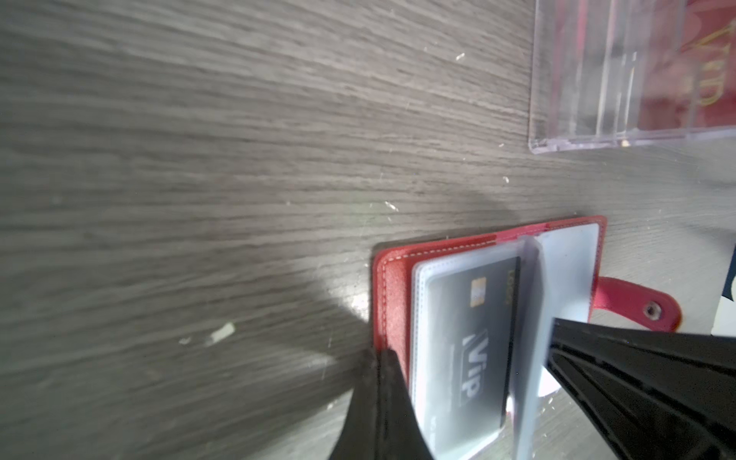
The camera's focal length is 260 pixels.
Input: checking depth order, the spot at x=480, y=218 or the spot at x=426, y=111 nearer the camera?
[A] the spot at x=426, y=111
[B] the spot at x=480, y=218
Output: A
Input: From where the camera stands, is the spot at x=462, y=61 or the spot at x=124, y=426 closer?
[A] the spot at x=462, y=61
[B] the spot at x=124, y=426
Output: B
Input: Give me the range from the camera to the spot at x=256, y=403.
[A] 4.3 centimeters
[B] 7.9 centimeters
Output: B
